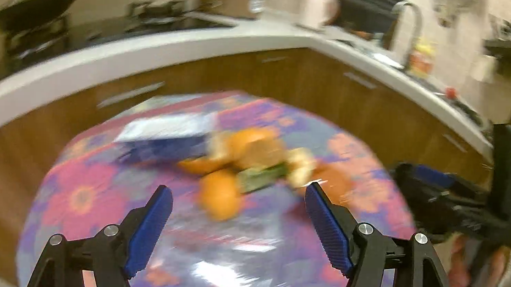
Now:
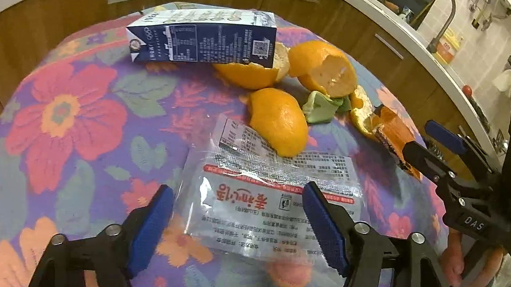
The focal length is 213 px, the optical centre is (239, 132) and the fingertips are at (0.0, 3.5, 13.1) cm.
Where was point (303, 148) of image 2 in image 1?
[235, 213]
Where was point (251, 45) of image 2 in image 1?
[196, 147]
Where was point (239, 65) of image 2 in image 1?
[191, 160]
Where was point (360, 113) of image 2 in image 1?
[295, 173]
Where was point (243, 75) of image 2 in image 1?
[195, 167]
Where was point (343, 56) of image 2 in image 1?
[270, 135]
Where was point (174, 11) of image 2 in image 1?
[147, 122]
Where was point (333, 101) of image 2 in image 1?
[268, 171]
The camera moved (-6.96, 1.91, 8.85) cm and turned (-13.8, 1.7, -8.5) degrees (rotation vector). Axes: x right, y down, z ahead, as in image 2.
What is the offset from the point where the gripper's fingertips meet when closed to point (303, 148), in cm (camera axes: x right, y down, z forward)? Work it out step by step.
In image 1: (235, 213)
Lens distortion: small
Corrected for the turn = (235, 213) rotated by (13.8, -1.7, 8.5) degrees = (221, 157)
Disparity in x = 221 - 303 = -82 px
Pixels from centre = 221 - 239 = -18 px
Depth = (focal length * move right - pixels from centre * move ahead) / disparity = (213 * (-6.96) - (-18) * 8.85) / (-82) = (-1482.48 - (-159.3)) / (-82) = -1323.18 / (-82) = 16.1 cm
Right of the camera ~ 5.0 cm
Down from the camera ~ 1.3 cm
Offset = (right, down, depth) - fingertips = (5.0, 1.3, 16.1) - (0.0, 3.5, 13.1) = (5.0, -2.2, 3.0) cm
Between the fingers? no
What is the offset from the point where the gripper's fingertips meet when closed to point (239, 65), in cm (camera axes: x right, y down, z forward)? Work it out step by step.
In image 1: (191, 160)
Lens distortion: small
Corrected for the turn = (191, 160) rotated by (13.8, -1.7, 8.5) degrees = (184, 101)
Disparity in x = 184 - 239 = -55 px
Pixels from centre = 184 - 239 = -55 px
Depth = (focal length * move right - pixels from centre * move ahead) / disparity = (213 * (-6.96) - (-55) * 8.85) / (-55) = (-1482.48 - (-486.75)) / (-55) = -995.73 / (-55) = 18.1 cm
Right of the camera ~ 0.0 cm
Down from the camera ~ -5.9 cm
Offset = (right, down, depth) - fingertips = (0.0, -5.9, 18.1) - (0.0, 3.5, 13.1) = (0.0, -9.4, 5.0) cm
Between the fingers? no
